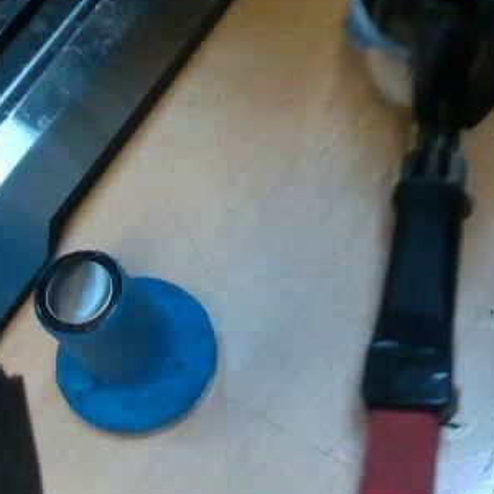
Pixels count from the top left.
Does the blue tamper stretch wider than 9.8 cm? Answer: No.
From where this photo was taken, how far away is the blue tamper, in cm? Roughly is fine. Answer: 29
